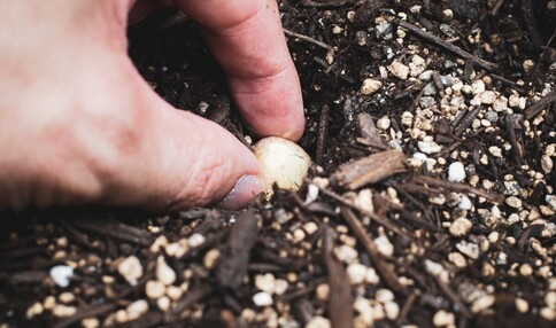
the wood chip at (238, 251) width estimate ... 0.2 in
